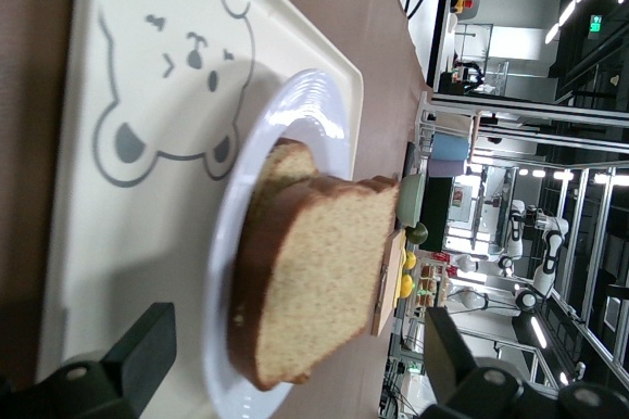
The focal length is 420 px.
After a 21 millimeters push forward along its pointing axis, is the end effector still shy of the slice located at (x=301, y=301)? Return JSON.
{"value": true}
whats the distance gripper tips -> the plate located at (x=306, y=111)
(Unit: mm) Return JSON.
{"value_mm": 145}
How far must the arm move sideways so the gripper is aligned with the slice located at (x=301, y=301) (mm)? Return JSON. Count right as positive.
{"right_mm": -3}
